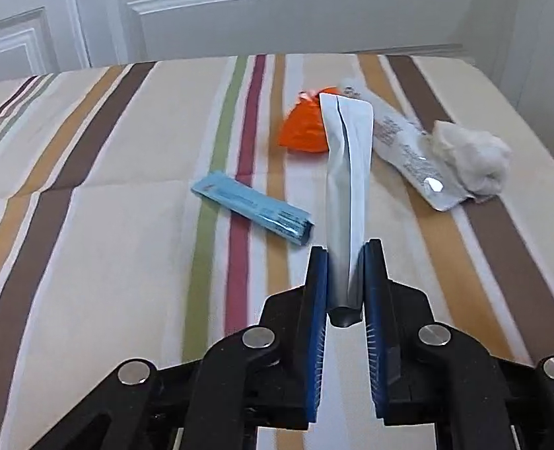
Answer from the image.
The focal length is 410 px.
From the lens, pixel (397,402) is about 0.067 m away.
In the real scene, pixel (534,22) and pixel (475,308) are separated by 0.701 m, point to point.
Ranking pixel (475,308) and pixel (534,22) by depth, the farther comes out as pixel (534,22).
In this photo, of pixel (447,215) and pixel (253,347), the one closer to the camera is pixel (253,347).
